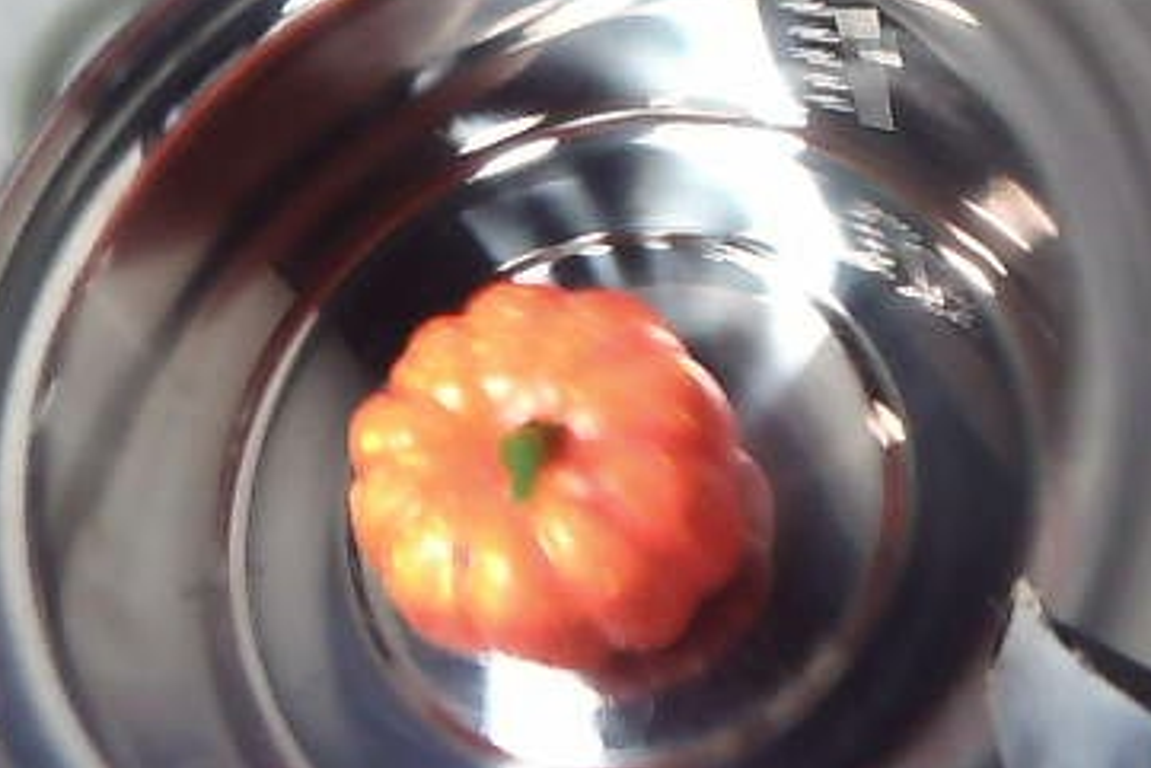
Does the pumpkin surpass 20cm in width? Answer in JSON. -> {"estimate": false}
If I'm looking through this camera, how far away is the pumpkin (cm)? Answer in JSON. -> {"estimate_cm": 26.8}
